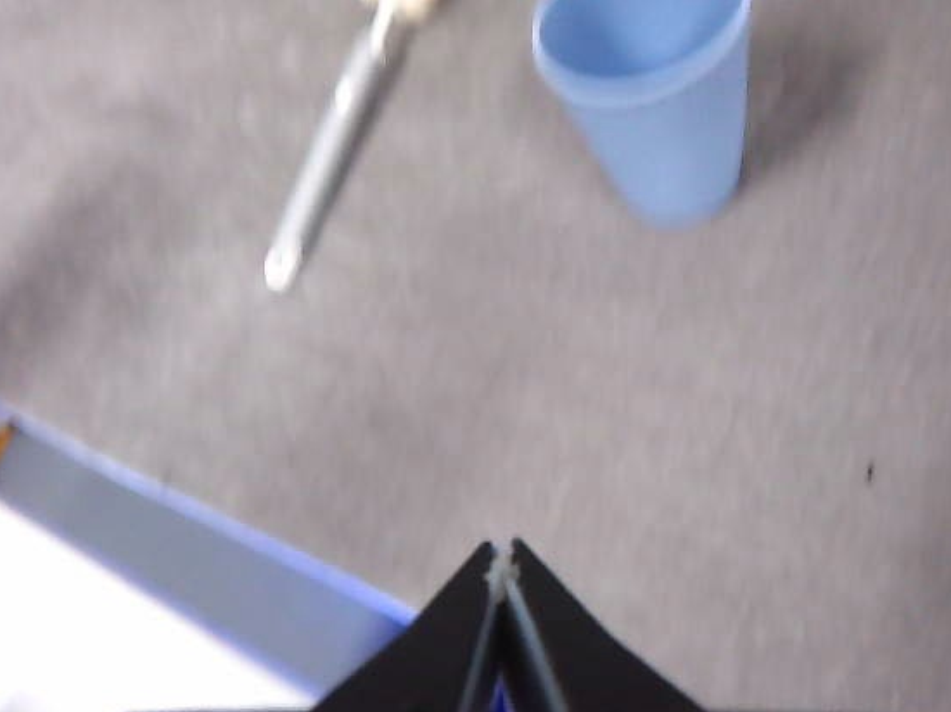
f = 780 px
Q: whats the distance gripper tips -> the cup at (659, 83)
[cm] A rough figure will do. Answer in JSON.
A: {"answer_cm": 21}
